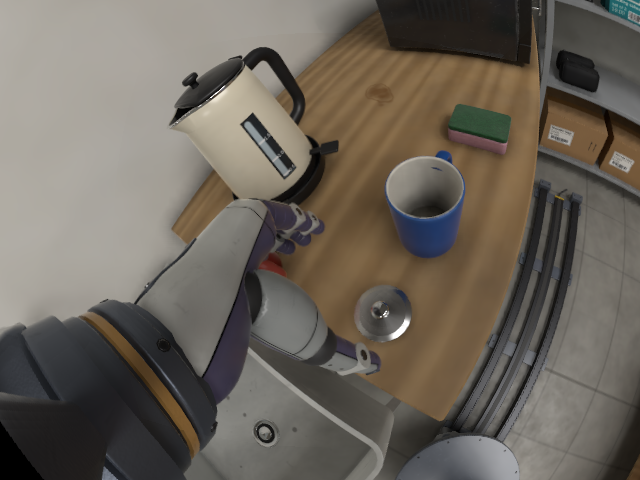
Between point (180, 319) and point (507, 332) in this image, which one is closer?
point (180, 319)

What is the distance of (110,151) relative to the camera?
0.375m

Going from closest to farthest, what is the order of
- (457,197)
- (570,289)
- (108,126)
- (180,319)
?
(180,319) → (457,197) → (108,126) → (570,289)

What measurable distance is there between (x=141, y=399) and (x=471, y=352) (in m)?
0.289

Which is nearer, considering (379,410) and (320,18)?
(379,410)

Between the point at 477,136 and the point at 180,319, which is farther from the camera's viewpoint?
the point at 477,136

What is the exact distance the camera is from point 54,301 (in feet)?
1.128

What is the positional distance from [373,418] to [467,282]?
28.4 centimetres

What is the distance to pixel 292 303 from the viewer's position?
0.101m

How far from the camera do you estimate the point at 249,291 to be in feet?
0.308

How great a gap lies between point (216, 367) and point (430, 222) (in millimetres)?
207

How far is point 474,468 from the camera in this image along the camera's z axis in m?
0.520

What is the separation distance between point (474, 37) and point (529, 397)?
1.269m

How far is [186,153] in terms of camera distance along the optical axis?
513mm

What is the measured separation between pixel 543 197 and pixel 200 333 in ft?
5.060

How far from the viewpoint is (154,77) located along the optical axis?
1.254ft

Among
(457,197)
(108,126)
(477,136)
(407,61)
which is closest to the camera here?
(457,197)

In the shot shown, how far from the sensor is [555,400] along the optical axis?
64.5 centimetres

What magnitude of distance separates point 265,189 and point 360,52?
1.759 feet

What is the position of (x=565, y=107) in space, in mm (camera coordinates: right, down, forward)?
(1249, -674, 799)

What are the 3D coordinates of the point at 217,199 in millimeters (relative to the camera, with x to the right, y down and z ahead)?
(-212, -84, 513)

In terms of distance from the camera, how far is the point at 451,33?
0.410m

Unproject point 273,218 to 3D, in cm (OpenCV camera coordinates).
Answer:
(-2.7, -1.2, 15.0)
